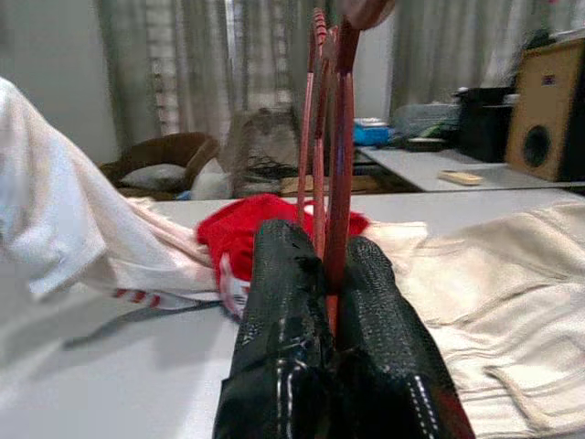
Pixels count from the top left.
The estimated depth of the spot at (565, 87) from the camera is 0.87m.
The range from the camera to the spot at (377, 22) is 0.06m.
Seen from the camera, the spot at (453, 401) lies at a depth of 0.06m.
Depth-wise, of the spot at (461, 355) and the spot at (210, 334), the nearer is the spot at (461, 355).
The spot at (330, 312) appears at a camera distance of 0.07m.
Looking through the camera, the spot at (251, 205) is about 0.47m away.
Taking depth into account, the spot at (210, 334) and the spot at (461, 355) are 0.24m apart.
